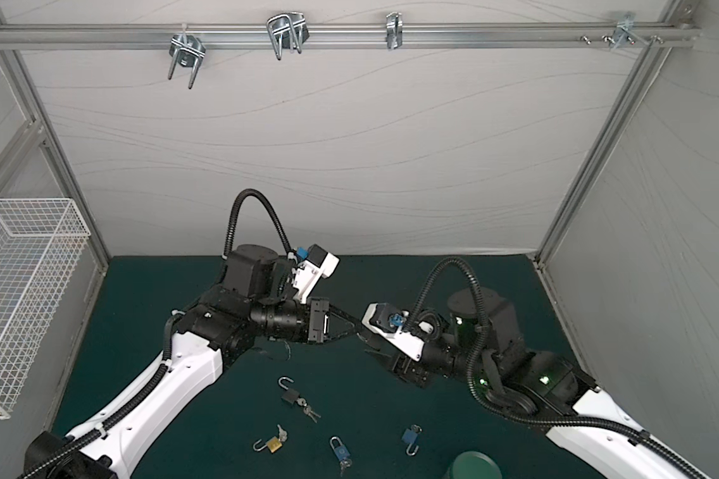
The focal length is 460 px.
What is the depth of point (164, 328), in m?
0.561
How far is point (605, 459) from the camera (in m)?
0.465
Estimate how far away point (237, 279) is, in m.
0.603
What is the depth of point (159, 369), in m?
0.504
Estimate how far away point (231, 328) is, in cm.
57.3
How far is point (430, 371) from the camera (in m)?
0.619
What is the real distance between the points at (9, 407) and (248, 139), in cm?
67.1
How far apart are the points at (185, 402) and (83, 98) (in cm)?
73.8
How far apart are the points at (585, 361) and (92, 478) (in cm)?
108.6
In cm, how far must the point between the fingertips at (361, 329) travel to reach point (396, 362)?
9.5
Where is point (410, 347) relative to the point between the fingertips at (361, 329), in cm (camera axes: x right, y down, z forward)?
5.4, 1.7, -9.4
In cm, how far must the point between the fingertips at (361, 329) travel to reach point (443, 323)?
12.4
